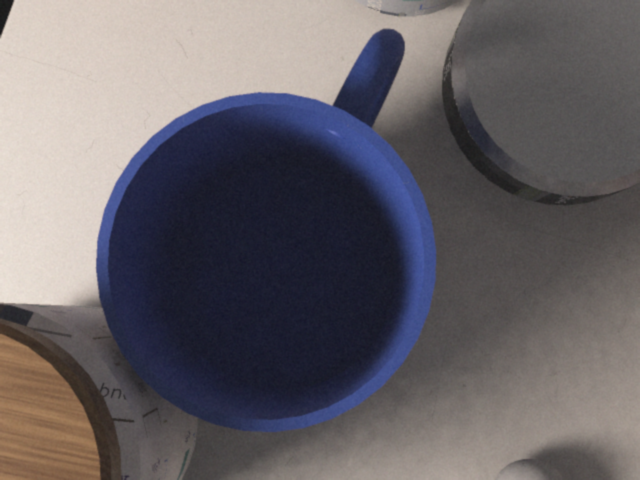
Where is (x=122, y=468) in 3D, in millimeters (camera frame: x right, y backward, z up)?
(-46, -238, -54)

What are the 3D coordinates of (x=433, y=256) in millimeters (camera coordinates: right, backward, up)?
(28, -254, -4)

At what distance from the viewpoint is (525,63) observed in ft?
1.09

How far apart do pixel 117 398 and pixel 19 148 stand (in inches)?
6.11

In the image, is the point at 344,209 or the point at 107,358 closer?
the point at 107,358

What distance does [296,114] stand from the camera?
0.874 ft

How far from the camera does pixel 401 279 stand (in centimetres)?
32.4

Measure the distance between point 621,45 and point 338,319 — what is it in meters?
0.13

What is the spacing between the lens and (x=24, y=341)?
22.4 centimetres

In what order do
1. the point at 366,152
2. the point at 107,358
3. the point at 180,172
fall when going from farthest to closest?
the point at 180,172
the point at 366,152
the point at 107,358

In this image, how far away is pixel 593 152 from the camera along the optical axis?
32.9cm

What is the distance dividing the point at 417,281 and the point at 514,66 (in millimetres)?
100

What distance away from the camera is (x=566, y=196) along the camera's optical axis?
1.096ft

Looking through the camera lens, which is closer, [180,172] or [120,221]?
[120,221]

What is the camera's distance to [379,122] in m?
0.37

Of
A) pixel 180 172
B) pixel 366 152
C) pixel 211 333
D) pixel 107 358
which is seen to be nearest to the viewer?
pixel 107 358

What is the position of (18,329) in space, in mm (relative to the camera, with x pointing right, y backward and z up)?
(-68, -227, -20)

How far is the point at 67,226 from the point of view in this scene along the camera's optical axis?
363 millimetres

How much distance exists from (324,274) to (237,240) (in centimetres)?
3.3

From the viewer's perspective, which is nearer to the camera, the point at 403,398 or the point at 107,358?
the point at 107,358

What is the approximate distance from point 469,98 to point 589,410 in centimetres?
11.9

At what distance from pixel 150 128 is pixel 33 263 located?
0.06 meters

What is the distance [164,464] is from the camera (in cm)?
28.0
